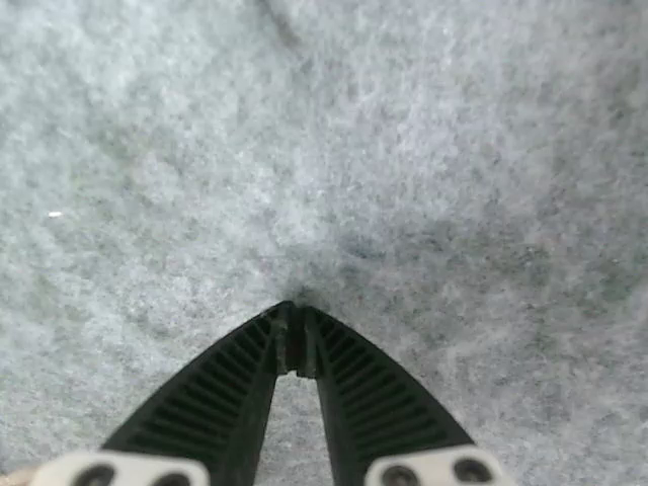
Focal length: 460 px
Query: So how far away from us is point (418, 341) in this picture? Round it.
Result: 13 centimetres
Query: Please give distance of point (451, 51) from point (69, 437). Round it.
Result: 15 centimetres
Query: Could you check if point (69, 437) is closer to the camera than 30 centimetres? Yes or no?
Result: yes
Query: how far away is point (266, 327) from the camera in this shot
Round it.
Result: 11 centimetres
